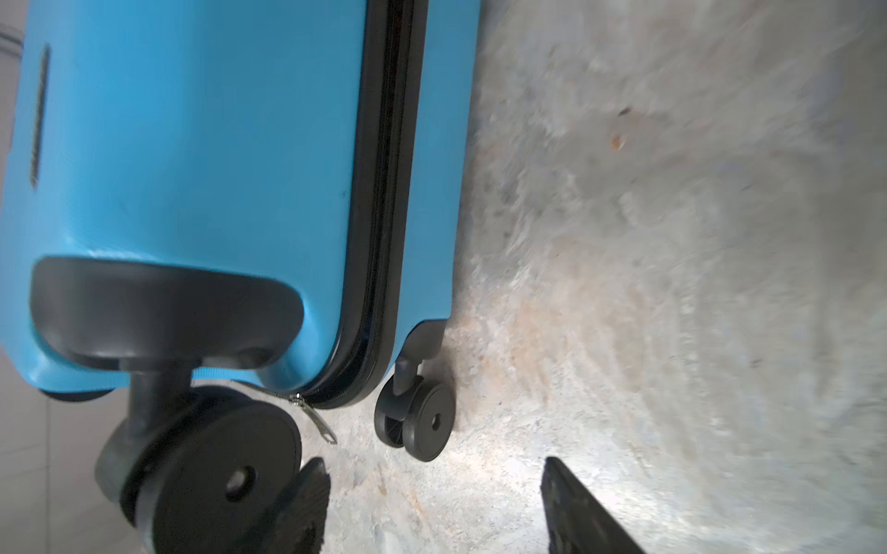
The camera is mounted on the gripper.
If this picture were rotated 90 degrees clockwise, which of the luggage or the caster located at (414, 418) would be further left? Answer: the caster
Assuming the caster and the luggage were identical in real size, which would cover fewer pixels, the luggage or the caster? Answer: the caster
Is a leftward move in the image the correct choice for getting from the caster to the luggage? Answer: yes
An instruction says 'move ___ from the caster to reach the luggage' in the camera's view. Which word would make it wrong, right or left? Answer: right
